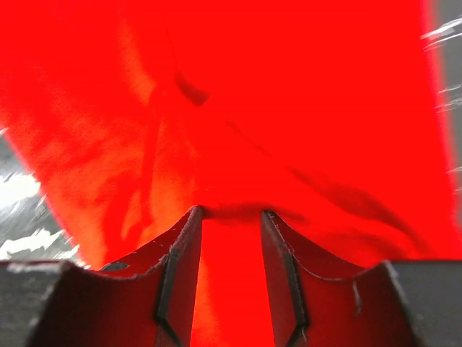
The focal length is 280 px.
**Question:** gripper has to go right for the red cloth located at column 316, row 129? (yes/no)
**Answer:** yes

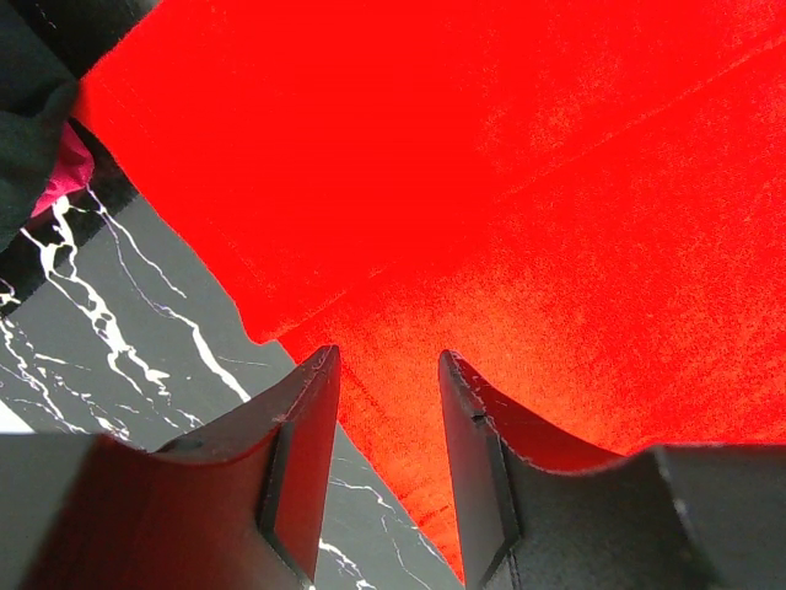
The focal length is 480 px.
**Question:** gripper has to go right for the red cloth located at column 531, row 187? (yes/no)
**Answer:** yes

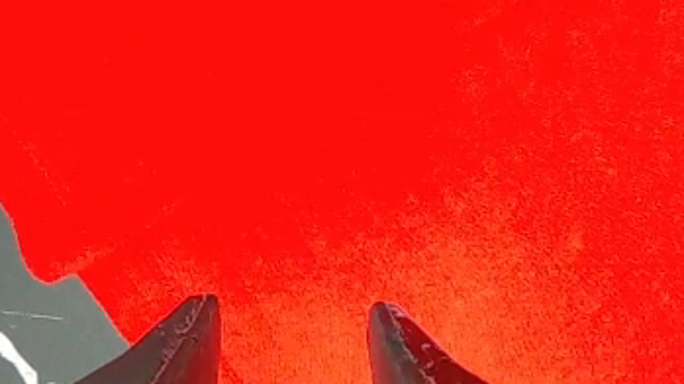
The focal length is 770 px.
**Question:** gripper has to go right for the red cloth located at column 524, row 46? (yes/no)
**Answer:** yes

